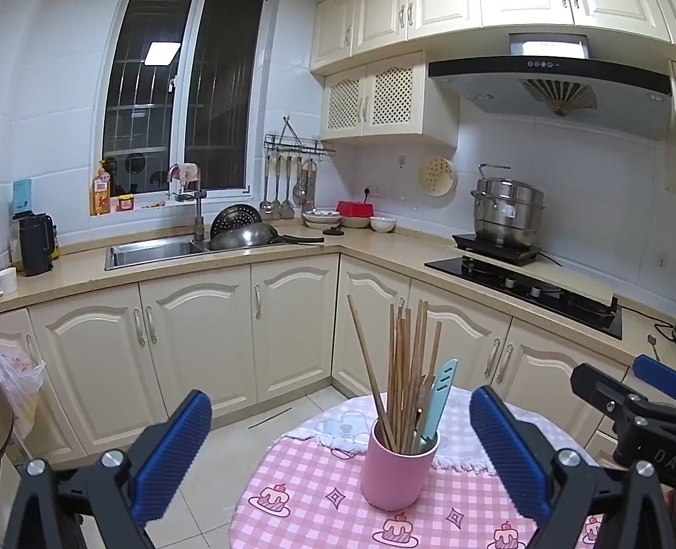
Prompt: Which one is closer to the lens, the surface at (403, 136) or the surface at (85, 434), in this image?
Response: It looks like the surface at (85, 434) is nearer.

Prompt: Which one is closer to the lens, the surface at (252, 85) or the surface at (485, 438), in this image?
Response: The surface at (485, 438) is closer.

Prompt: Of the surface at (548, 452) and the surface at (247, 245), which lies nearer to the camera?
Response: It looks like the surface at (548, 452) is nearer.

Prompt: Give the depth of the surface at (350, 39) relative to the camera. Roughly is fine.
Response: It's about 1.3 m away.

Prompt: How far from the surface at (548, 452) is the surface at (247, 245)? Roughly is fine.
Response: Close to 1.3 m.

